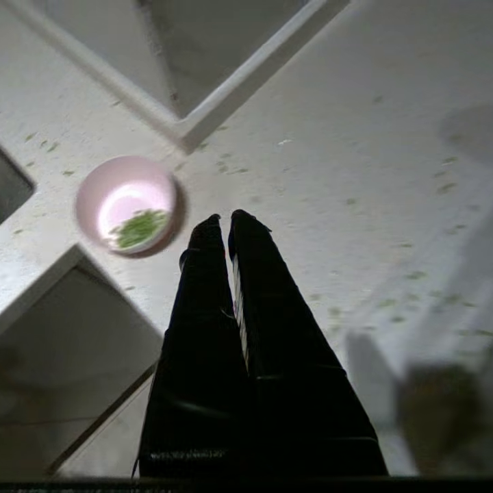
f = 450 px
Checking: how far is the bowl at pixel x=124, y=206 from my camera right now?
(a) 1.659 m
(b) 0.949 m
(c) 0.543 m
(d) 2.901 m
(c)

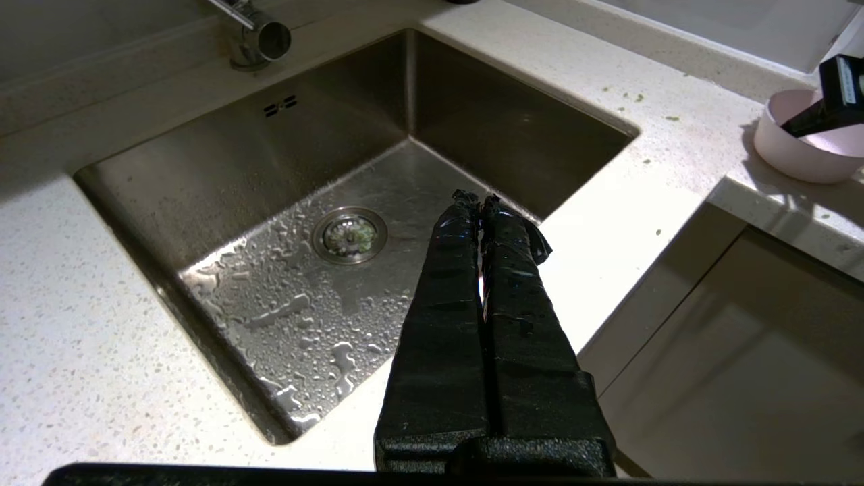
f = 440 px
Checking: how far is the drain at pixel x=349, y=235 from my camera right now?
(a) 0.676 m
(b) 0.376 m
(a)

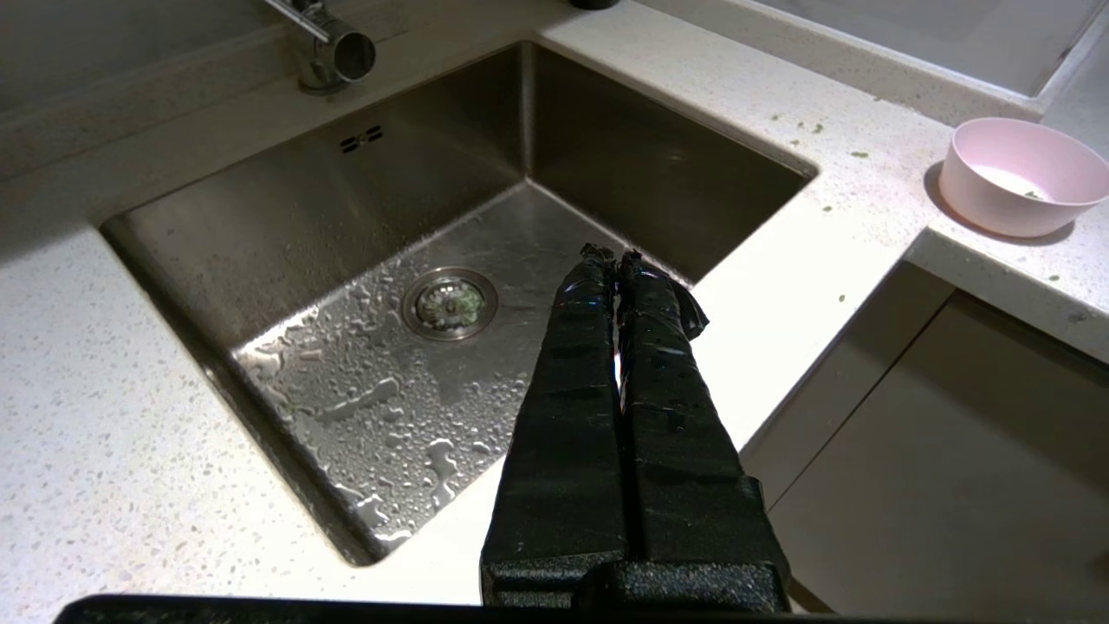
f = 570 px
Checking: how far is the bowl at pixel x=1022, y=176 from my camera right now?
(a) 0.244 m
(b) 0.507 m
(b)

